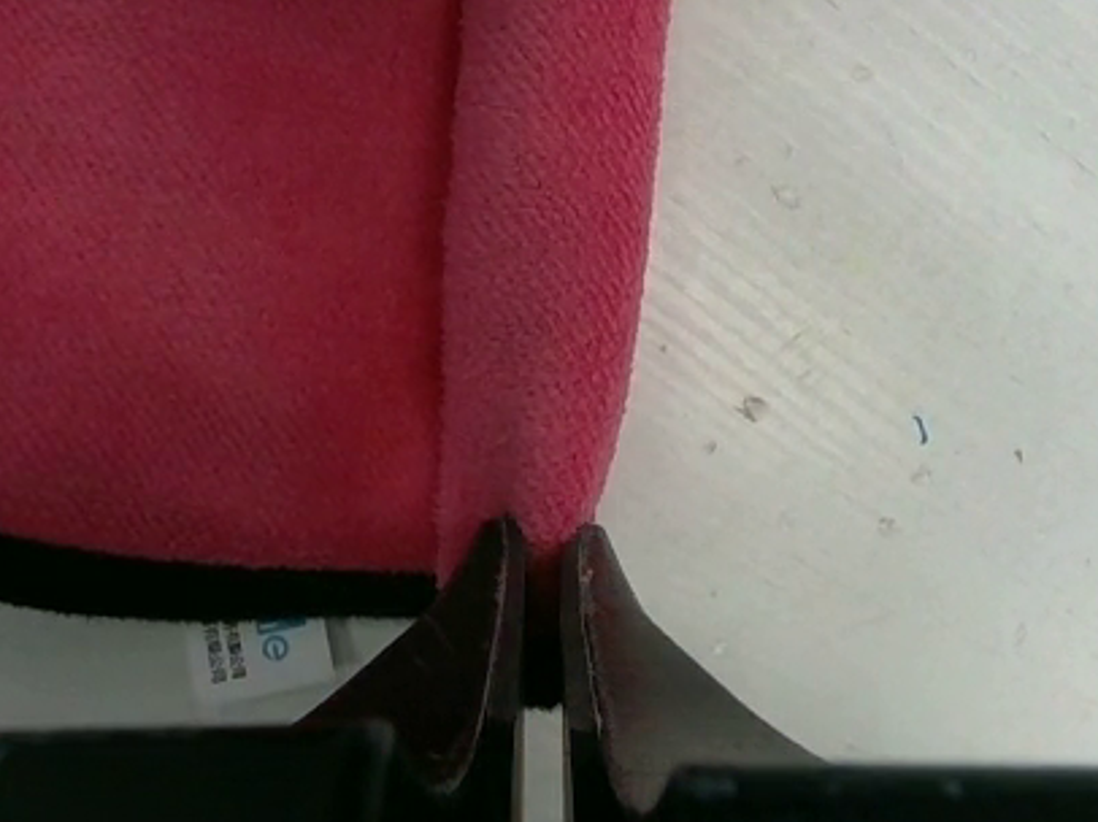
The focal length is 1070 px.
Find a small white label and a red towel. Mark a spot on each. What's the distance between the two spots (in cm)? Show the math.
Small white label: pixel (258, 658), depth ≈ 16.5 cm
Red towel: pixel (266, 185), depth ≈ 14.8 cm
Offset across the image ≈ 7.0 cm
Depth offset = 16.5 - 14.8 = 1.7 cm
Distance = √(offset across the image² + depth offset²) = √(7.0² + 1.7²) = 7.2 cm
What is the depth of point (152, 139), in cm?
14.5
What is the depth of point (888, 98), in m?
0.18
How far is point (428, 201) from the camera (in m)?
0.15
